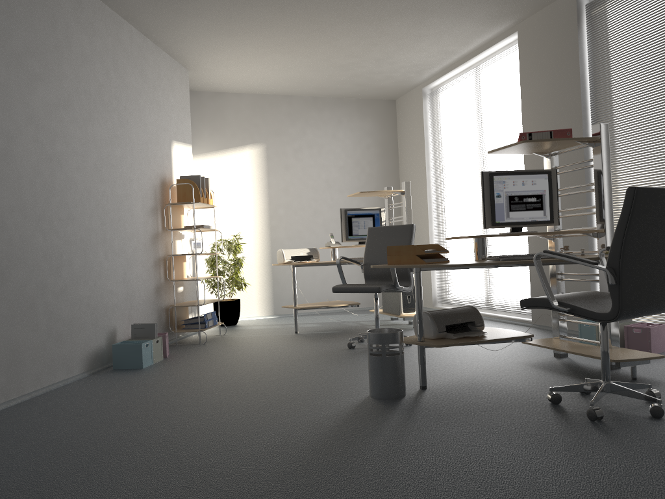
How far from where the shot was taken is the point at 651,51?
4.34 meters

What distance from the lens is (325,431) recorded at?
2661mm

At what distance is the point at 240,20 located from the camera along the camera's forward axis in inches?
208

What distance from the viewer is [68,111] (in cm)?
422

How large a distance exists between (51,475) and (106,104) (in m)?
3.34

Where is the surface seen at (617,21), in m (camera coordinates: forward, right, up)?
(4.62, 2.29, 1.83)

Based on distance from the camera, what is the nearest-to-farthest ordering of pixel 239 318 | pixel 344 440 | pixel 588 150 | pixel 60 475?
pixel 60 475 → pixel 344 440 → pixel 588 150 → pixel 239 318

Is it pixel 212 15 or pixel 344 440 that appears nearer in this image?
pixel 344 440

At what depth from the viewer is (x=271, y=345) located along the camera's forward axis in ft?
17.3

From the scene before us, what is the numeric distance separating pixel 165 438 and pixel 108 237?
2469 millimetres

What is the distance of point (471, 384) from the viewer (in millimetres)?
3440

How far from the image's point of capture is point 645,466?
2081mm

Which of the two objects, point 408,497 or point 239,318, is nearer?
point 408,497

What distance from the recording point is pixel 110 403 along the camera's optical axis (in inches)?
134

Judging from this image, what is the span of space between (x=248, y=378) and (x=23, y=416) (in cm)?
135

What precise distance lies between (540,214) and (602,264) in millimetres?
749

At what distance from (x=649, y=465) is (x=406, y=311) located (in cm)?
393

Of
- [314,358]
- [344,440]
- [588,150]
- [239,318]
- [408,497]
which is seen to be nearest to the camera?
[408,497]

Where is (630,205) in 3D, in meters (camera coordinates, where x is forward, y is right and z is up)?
(2.47, 1.28, 0.19)

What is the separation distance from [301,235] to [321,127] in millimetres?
1533

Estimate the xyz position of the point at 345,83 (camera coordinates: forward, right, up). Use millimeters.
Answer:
(7408, 163, 2134)

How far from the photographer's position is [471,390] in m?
3.29

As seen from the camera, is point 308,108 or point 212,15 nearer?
point 212,15
